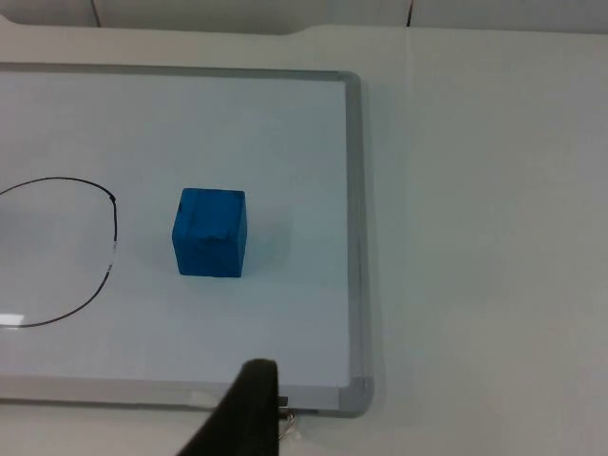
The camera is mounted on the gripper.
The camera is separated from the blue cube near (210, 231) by 42.7 centimetres.
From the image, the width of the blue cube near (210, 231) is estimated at 5.8 centimetres.
